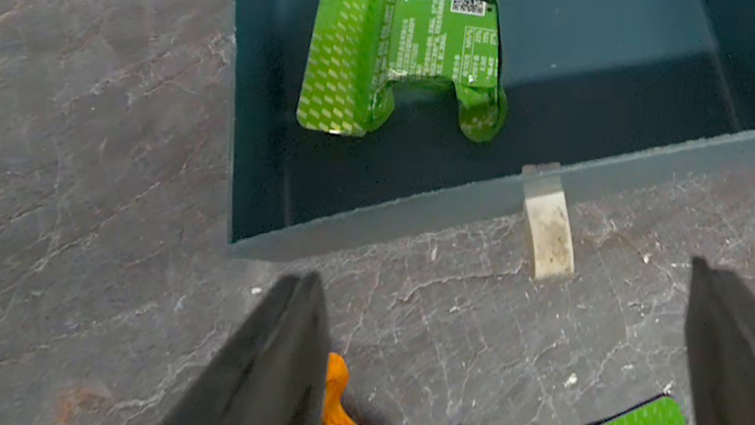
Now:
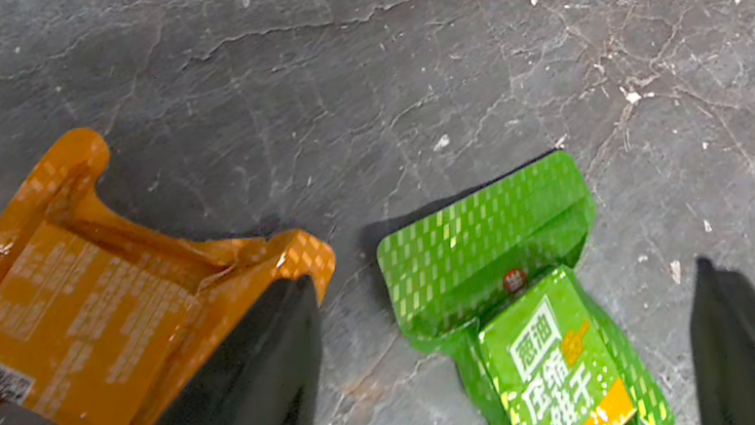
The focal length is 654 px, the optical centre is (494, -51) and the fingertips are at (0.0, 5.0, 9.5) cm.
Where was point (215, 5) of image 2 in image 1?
[413, 258]
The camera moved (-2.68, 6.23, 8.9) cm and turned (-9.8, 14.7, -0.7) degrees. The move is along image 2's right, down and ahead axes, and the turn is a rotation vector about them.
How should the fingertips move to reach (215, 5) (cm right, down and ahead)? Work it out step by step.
Same point in image 1: (413, 258)
Lens distortion: small, but non-square pixels can throw off triangulation
Depth by eye ≈ 20.3 cm
Right of the camera = (x − centre x) × depth / focal length = (215 − 494) × 20.3 / 654 = -8.7 cm
Down from the camera = (y − centre y) × depth / focal length = (5 − (-51)) × 20.3 / 654 = 1.7 cm
Offset = (right, down, depth) − fingertips = (-8.7, 1.7, 20.3) − (0.0, 5.0, 9.5) = (-8.7, -3.3, 10.8) cm
Between the fingers? no
